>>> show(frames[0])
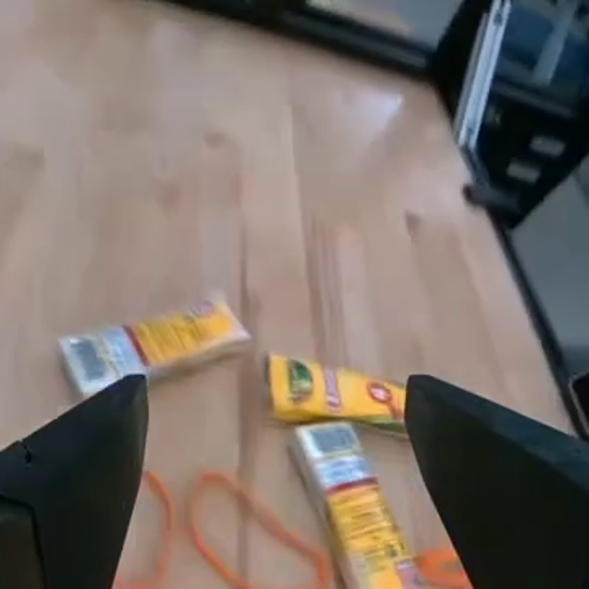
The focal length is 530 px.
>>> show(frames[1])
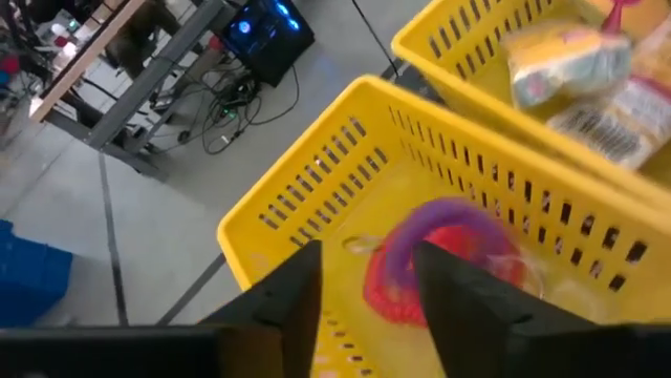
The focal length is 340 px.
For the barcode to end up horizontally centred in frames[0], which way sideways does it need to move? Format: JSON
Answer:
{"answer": "right"}
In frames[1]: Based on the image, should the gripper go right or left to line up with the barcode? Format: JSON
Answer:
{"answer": "right"}
